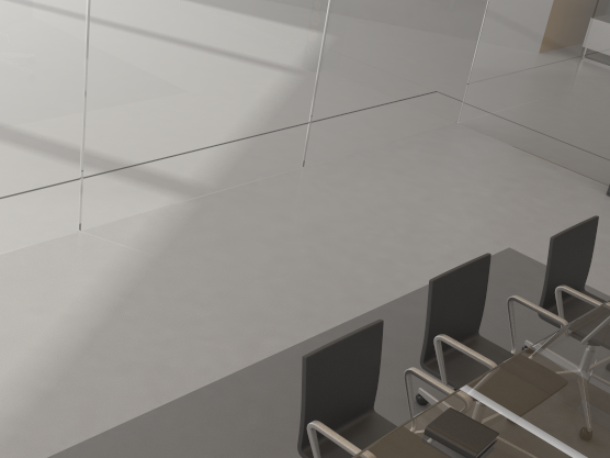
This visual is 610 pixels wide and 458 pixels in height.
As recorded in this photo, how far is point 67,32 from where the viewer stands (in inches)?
192

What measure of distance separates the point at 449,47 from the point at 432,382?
451cm

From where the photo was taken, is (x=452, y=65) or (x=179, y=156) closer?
(x=179, y=156)

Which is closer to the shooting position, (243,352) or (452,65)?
(243,352)

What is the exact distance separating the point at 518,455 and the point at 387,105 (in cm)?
448

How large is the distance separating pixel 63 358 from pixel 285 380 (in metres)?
1.03

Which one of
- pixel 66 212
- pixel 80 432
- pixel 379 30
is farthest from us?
pixel 379 30

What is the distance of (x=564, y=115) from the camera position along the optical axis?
7437mm

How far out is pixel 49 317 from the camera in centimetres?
463

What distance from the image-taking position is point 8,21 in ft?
15.1

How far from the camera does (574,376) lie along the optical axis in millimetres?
3536

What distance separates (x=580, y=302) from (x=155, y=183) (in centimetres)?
252

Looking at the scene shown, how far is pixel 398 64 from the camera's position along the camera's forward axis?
7.13 metres

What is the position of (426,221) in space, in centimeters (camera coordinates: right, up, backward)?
(77, 4, -630)

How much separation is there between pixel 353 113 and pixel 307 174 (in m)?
0.61

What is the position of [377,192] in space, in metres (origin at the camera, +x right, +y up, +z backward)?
(0.48, 0.24, -6.59)

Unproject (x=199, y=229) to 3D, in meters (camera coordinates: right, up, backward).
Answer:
(-0.62, 0.00, -5.72)

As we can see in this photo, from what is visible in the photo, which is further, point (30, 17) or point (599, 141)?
point (599, 141)

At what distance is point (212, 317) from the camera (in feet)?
16.0

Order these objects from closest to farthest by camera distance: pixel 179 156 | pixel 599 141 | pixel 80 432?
1. pixel 80 432
2. pixel 179 156
3. pixel 599 141

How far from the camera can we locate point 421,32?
7181 mm

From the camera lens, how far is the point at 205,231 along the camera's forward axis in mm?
5708

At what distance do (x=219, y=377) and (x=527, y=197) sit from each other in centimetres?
327
